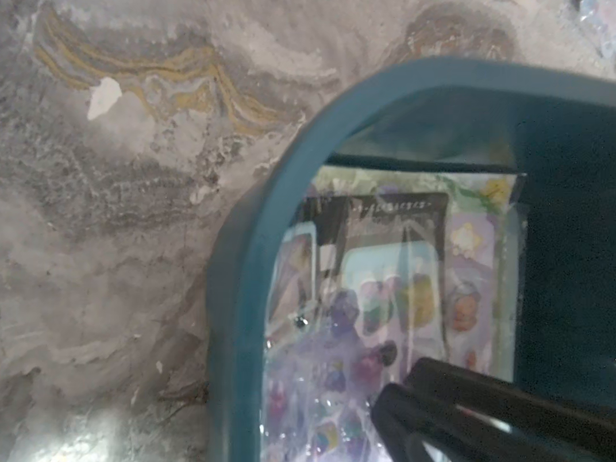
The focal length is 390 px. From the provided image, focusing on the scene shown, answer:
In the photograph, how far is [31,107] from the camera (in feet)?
0.31

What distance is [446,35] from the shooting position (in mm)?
191

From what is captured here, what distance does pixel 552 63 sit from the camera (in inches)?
9.61

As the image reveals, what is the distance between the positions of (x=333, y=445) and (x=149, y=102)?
124 millimetres

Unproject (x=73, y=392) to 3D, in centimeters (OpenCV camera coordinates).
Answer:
(-7.0, 4.5, 10.1)

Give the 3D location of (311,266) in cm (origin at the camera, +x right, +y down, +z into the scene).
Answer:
(0.0, 1.2, 13.1)

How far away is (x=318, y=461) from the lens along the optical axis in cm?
13.2

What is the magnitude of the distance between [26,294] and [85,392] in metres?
0.03

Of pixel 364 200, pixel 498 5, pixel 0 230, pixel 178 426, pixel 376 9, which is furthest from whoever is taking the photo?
pixel 498 5

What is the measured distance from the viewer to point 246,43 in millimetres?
132

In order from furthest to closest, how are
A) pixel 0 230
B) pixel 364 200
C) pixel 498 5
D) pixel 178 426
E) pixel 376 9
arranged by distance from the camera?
pixel 498 5, pixel 376 9, pixel 364 200, pixel 178 426, pixel 0 230

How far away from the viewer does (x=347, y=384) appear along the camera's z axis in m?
0.14

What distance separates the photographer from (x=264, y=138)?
5.42 inches

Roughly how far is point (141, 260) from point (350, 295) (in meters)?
0.07

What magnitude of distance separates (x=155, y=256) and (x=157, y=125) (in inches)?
1.47

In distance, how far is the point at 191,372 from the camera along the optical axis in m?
0.12

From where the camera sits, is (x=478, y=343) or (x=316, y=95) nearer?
(x=316, y=95)

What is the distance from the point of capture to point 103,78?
105mm

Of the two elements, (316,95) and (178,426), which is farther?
(316,95)

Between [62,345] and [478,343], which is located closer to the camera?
[62,345]

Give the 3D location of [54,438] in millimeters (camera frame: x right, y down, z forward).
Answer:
(-75, 57, 98)

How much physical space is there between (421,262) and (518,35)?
0.442 ft
